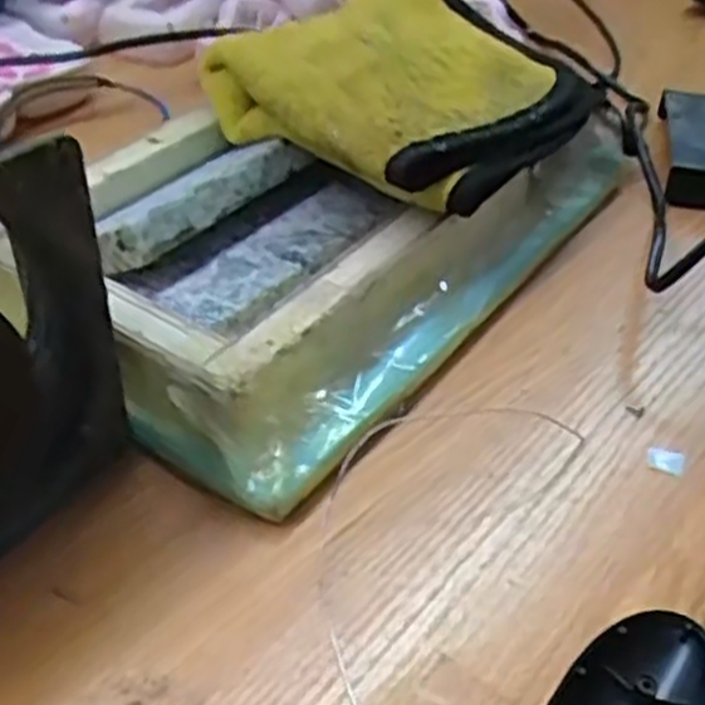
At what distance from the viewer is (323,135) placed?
0.355 meters

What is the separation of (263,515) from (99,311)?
79 millimetres

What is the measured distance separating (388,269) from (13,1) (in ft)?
1.142

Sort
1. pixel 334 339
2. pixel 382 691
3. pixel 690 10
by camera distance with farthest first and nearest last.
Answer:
pixel 690 10 > pixel 334 339 > pixel 382 691

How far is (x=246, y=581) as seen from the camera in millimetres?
279

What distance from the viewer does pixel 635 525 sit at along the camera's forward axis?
0.295 metres

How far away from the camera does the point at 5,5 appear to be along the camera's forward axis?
1.820ft

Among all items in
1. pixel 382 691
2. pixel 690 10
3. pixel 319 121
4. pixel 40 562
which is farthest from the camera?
pixel 690 10

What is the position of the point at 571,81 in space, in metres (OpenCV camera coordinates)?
(0.097, -0.119, 0.413)

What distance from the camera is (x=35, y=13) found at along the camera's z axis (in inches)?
21.32

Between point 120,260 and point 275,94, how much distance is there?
0.091 meters

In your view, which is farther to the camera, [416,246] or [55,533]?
[416,246]

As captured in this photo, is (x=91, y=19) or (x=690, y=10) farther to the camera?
(x=690, y=10)

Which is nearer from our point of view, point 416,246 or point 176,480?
point 176,480

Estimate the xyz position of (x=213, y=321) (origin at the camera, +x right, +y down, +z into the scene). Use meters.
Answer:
(-0.049, -0.011, 0.330)

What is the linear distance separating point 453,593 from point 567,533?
0.149 feet

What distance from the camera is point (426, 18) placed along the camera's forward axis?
0.437m

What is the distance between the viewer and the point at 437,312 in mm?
349

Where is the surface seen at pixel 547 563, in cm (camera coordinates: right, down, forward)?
(6.1, 6.6, 28.3)

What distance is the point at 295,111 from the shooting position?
1.193 ft

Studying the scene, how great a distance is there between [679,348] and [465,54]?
0.533 feet

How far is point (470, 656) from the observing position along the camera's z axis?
0.849ft

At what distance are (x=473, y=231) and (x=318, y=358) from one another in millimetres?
106
